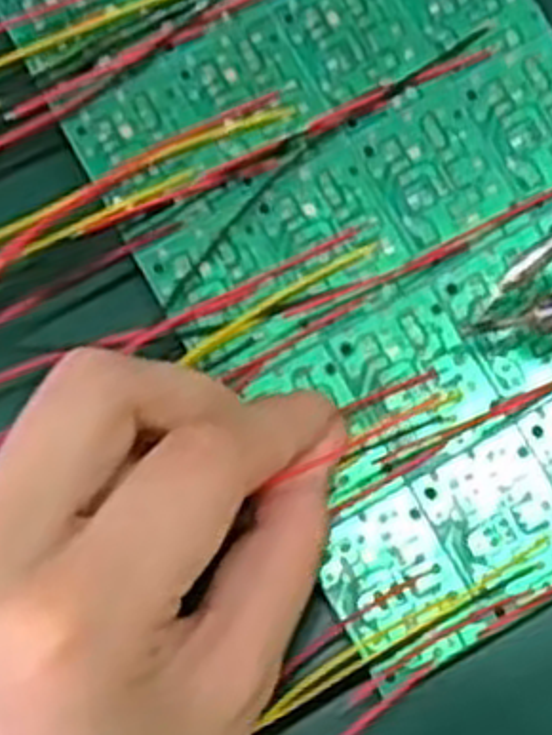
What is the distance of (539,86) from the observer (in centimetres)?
29.7

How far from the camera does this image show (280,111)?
0.983 feet

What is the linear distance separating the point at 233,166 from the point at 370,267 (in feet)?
0.119

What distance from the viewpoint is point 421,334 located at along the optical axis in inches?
11.37

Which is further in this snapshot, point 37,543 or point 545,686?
point 545,686

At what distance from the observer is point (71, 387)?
247mm

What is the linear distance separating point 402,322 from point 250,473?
6.1 cm

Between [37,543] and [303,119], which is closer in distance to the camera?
[37,543]

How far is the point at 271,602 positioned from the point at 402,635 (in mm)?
32

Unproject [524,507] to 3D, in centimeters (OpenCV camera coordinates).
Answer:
(5.1, 2.9, 28.0)

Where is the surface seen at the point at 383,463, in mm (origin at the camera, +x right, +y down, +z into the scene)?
(22, 20, 284)

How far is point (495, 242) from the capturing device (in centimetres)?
29.1

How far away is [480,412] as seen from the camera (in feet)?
0.934

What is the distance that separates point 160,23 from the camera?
12.03 inches

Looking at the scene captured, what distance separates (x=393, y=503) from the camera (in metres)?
0.282

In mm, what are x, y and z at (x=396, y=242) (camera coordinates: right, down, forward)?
(26, -26, 293)

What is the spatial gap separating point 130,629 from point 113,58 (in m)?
0.136

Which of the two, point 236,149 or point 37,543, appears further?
point 236,149

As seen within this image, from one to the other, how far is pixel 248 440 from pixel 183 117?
88 mm

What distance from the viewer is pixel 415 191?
0.967 feet

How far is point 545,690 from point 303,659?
0.053 meters
